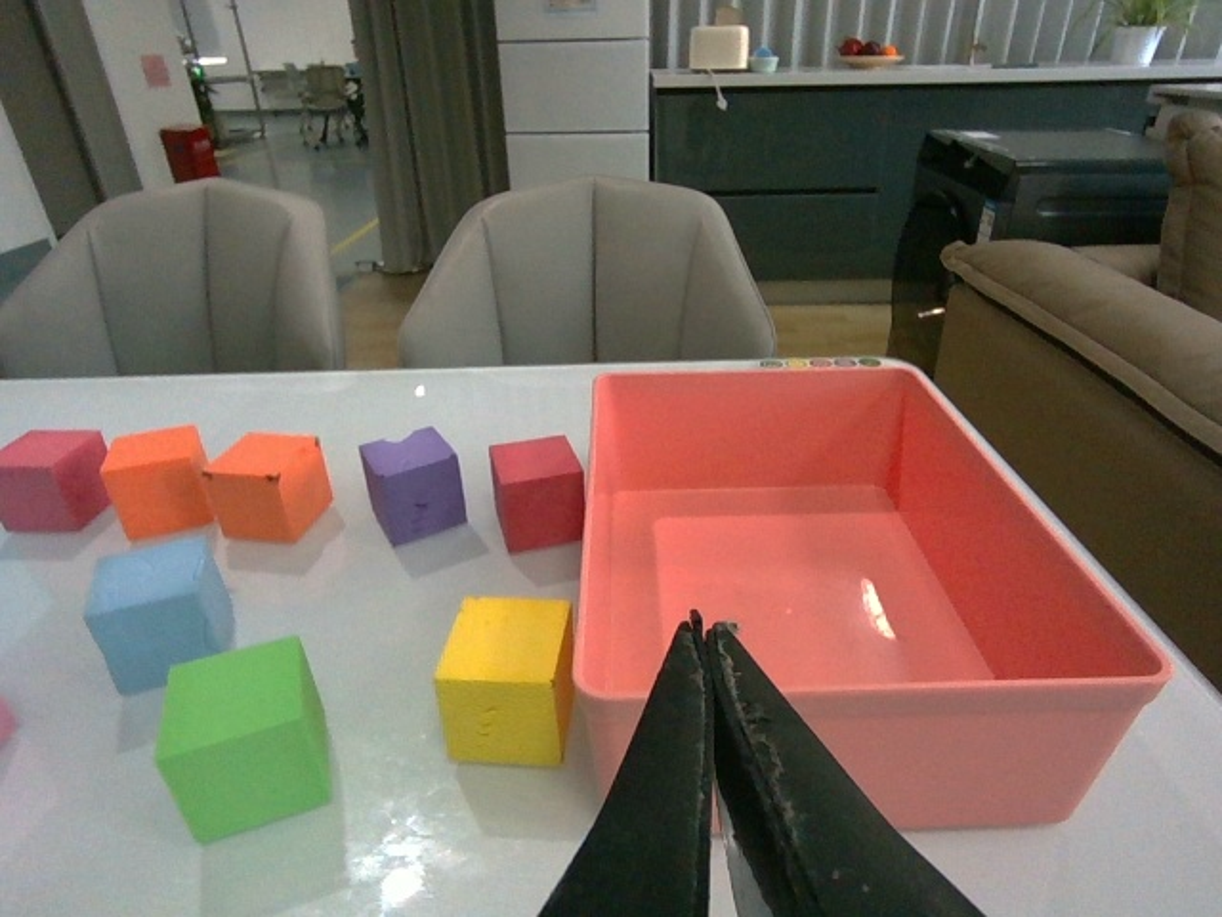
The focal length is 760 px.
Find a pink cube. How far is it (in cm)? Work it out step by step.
Position in the image: (52, 491)
Opposite edges: (55, 430), (55, 530)
Apparent span = 530 - 430 = 100 px
Actual span ≈ 7.9 cm
Depth = focal length · actual span / apparent span = 760 · 7.9 / 100 = 60.0 cm
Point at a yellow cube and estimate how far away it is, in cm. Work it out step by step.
Position in the image: (503, 679)
Opposite edges: (504, 598), (504, 763)
Apparent span = 763 - 598 = 165 px
Actual span ≈ 8.5 cm
Depth = focal length · actual span / apparent span = 760 · 8.5 / 165 = 39.2 cm
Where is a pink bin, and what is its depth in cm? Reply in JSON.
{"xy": [825, 511], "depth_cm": 59.2}
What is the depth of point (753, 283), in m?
0.961
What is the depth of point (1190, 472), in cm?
97.2
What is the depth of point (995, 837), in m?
0.358
